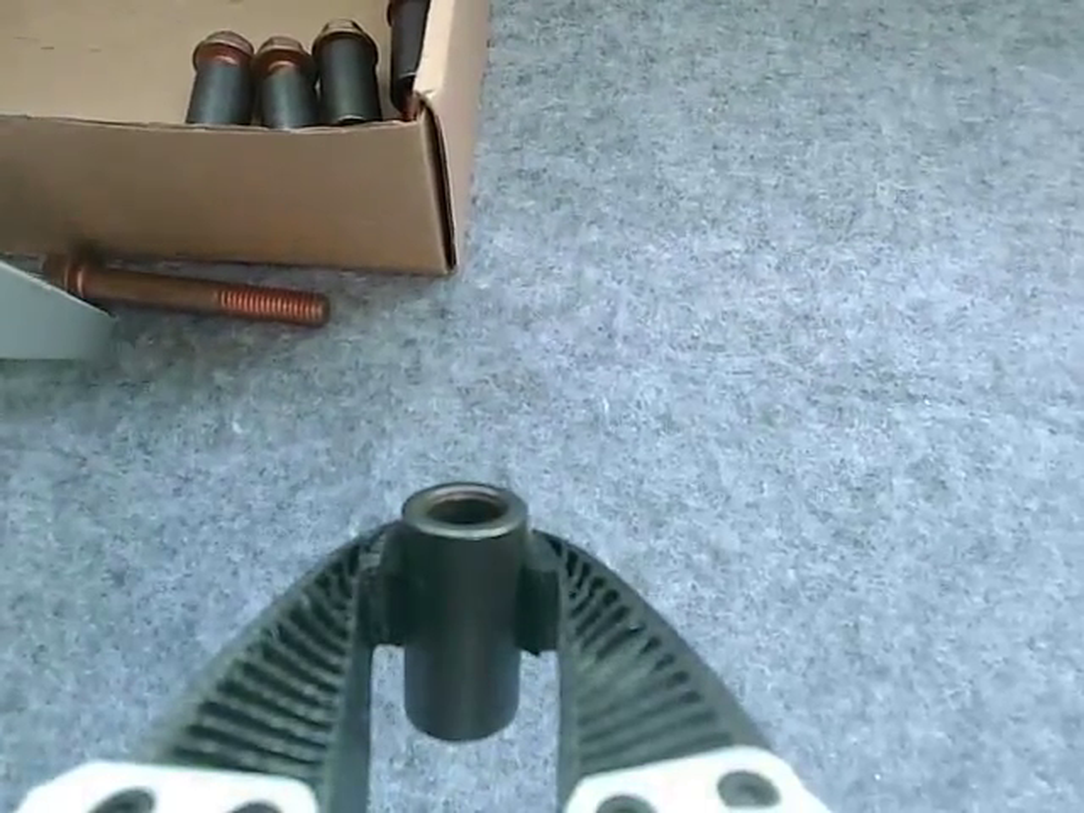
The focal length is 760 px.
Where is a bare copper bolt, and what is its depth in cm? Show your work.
Pixel: (187, 293)
Opposite edges: (44, 270), (328, 317)
Size in pixels = √((328 − 44)² + (317 − 270)²) = 288 px
Actual size ≈ 8.0 cm
Depth = focal length × actual size ÷ size in pixels = 760 × 8.0 ÷ 288 = 21.1 cm
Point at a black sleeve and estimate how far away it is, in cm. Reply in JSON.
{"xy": [459, 651], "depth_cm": 11.4}
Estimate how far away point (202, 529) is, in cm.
19.6
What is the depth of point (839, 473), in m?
0.20
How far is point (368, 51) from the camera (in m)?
0.23
